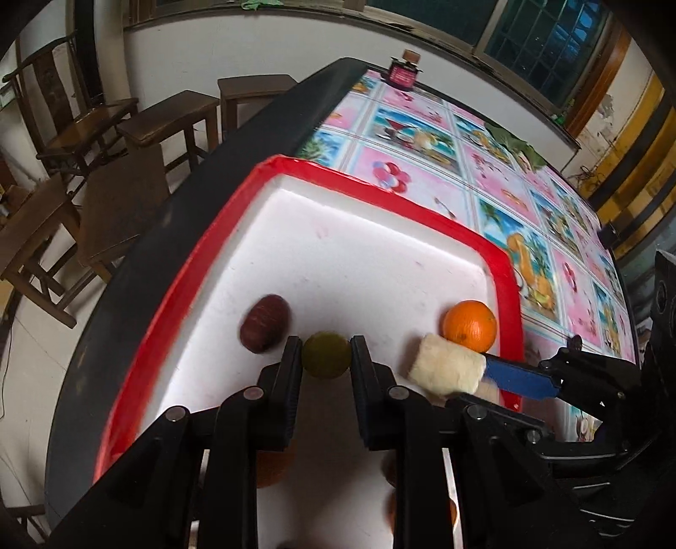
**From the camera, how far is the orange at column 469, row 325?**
13.1 centimeters

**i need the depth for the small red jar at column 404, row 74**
37.7 centimeters

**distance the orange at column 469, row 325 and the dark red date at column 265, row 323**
11.4 centimeters

